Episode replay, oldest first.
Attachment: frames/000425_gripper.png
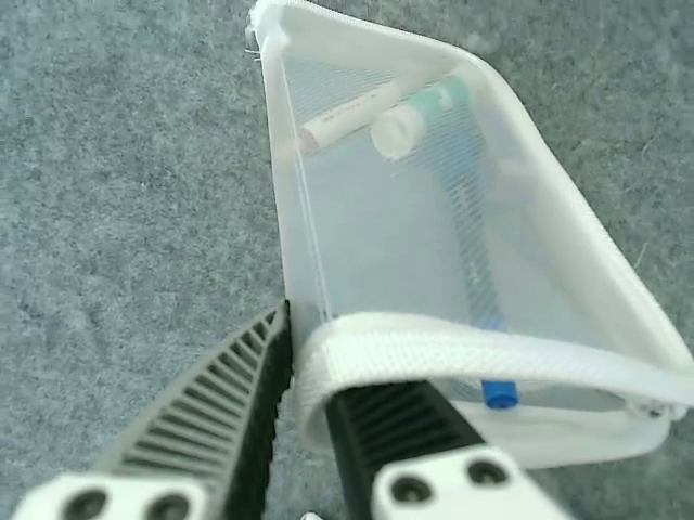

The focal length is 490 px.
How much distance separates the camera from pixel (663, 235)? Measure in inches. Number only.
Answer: 12.0
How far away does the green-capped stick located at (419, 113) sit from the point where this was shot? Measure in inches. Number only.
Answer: 10.5
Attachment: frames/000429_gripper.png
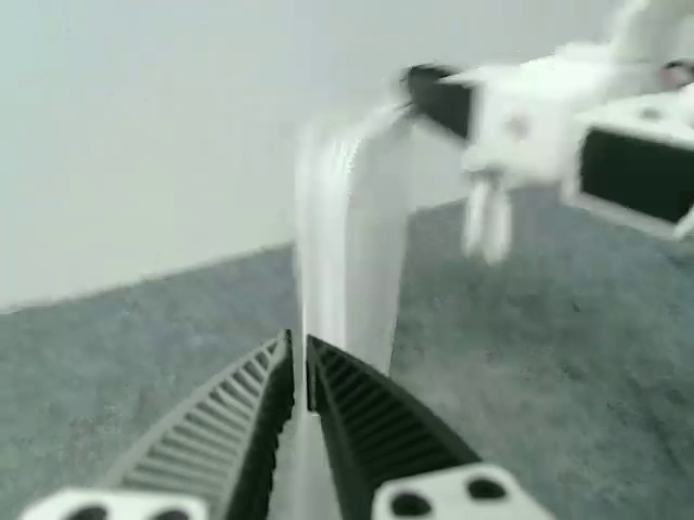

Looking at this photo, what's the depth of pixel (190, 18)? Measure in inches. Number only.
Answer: 16.8
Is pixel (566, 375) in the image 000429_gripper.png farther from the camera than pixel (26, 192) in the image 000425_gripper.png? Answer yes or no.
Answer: yes
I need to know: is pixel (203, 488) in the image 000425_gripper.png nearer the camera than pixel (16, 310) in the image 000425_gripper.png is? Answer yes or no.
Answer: yes
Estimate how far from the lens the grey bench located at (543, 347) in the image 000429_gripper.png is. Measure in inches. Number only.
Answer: 15.6
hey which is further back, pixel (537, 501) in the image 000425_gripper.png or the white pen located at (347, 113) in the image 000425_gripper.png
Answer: white pen located at (347, 113) in the image 000425_gripper.png
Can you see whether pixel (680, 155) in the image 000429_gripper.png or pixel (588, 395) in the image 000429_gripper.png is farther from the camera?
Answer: pixel (588, 395) in the image 000429_gripper.png
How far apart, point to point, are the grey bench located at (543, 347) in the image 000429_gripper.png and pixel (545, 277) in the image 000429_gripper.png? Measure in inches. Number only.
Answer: 4.0
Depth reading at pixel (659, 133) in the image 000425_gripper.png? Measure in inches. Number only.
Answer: 12.1
